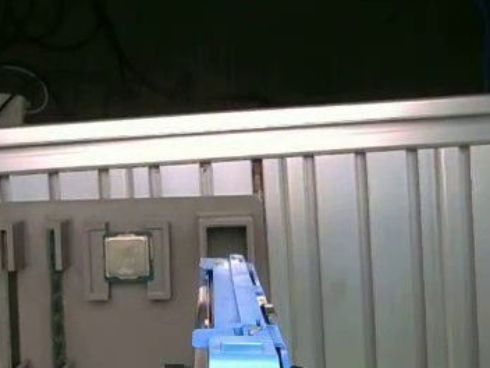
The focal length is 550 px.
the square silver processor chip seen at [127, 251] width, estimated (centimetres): 3
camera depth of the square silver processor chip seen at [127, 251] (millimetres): 412
